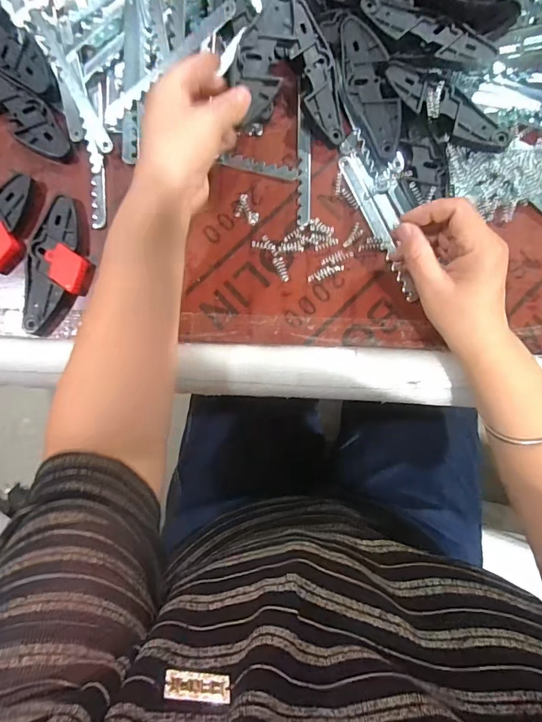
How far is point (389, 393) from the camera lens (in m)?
0.374

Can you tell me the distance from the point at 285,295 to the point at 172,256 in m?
0.115

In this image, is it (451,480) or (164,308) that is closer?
(164,308)

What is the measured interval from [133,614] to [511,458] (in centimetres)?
29.1

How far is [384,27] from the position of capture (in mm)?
363

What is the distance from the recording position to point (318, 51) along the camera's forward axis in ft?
1.226

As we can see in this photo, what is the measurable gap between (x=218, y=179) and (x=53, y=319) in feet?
0.638

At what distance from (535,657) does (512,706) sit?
0.083ft

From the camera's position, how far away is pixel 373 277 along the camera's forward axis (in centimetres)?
38.5

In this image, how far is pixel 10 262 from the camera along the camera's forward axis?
1.261 feet

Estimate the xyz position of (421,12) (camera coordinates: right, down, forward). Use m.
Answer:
(0.132, -0.306, 0.364)

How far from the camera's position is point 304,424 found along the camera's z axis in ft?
1.785

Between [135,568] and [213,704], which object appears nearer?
[213,704]

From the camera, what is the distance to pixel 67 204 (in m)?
0.381

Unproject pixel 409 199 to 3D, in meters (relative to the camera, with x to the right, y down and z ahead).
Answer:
(0.125, -0.146, 0.381)

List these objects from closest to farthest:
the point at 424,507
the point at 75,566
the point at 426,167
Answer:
1. the point at 75,566
2. the point at 426,167
3. the point at 424,507

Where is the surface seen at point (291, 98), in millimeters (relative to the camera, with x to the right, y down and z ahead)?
(19, -247, 395)

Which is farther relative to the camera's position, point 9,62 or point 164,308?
point 9,62

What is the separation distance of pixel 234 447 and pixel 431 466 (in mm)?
235

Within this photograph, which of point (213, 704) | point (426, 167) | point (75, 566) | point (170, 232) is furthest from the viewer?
point (426, 167)

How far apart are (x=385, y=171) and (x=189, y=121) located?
7.51 inches

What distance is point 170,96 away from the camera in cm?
29.3

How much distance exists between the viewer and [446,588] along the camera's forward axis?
248mm
